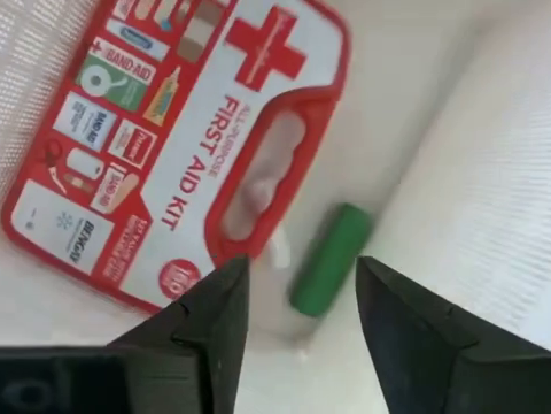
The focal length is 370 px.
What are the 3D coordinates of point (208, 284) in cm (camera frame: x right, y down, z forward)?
(-1.5, 1.7, 8.4)

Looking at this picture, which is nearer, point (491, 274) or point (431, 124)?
point (491, 274)

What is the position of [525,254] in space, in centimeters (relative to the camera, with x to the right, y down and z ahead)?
(11.1, 2.1, 16.5)

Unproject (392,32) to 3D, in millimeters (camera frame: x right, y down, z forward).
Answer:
(101, -151, 322)

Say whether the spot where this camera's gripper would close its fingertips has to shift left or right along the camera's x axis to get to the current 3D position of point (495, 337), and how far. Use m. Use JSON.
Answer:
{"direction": "right", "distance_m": 0.027}

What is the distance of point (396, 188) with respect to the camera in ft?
1.078

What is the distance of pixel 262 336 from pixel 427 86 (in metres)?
0.261

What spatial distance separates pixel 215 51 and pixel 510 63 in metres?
0.197

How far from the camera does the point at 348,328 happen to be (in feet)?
0.930

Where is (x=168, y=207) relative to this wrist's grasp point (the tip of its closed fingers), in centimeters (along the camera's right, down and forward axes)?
(-8.0, -2.0, 13.5)

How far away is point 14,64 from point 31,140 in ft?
0.163

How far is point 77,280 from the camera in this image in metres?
0.247

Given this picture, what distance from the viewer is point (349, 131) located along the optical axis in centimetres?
32.8

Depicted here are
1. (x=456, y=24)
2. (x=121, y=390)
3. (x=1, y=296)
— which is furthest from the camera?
(x=456, y=24)

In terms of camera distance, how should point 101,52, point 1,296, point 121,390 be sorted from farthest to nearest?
point 101,52 > point 1,296 > point 121,390

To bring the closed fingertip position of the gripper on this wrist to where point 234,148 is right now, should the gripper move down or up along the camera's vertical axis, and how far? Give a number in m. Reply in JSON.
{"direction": "up", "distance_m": 0.058}

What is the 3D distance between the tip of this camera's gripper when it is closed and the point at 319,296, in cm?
21.2

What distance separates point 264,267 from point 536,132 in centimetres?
21.8

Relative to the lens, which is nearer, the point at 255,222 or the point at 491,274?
the point at 491,274

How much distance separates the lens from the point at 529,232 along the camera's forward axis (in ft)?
0.550

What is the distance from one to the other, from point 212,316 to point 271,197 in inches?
7.97

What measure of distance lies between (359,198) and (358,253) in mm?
50

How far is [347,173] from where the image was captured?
0.331 metres

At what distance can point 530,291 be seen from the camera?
15.3cm

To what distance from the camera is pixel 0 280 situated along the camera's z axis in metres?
0.218

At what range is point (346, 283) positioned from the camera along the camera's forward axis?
1.057 feet
